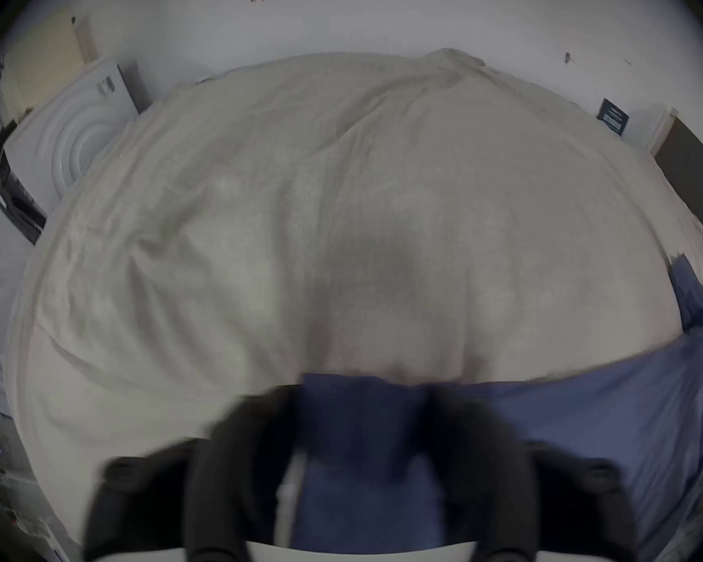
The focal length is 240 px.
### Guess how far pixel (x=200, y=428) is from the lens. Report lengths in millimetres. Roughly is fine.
Approx. 93 millimetres

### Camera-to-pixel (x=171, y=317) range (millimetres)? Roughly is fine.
Approx. 119 millimetres

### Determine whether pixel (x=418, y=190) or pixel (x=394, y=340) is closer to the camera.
Pixel (x=394, y=340)

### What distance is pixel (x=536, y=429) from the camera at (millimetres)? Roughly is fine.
Approx. 84 millimetres

